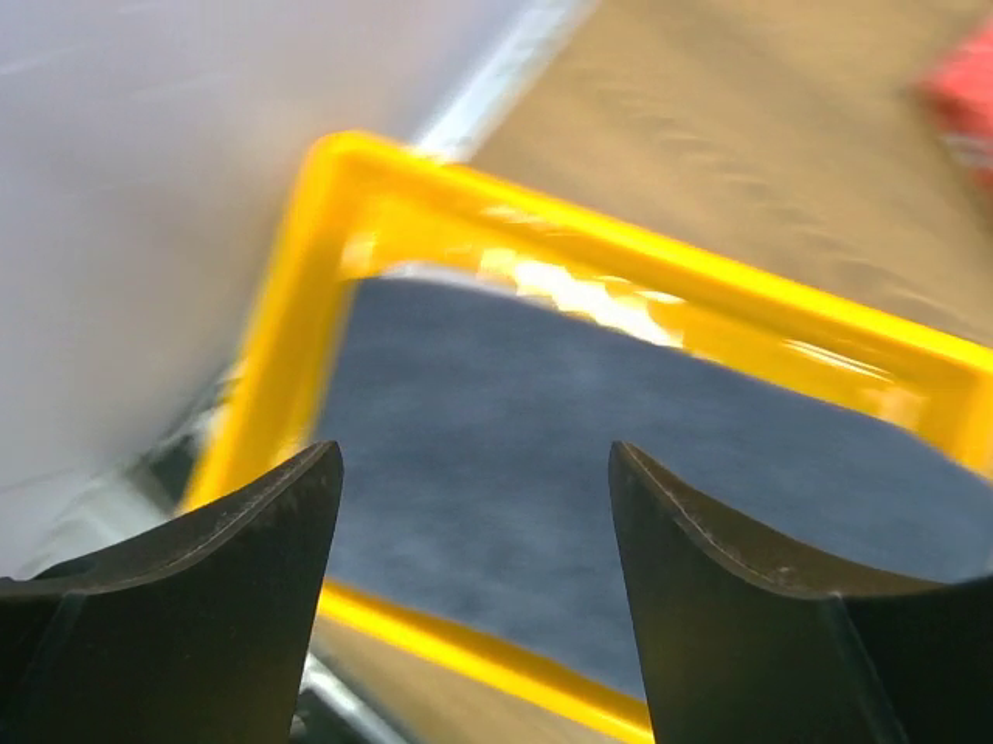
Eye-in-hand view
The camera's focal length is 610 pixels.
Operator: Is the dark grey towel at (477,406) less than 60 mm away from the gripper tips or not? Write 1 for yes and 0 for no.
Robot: 0
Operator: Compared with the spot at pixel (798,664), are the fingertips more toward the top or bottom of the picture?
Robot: top
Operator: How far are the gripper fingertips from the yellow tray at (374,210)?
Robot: approx 25.7 cm
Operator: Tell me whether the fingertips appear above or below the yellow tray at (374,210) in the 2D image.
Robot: below
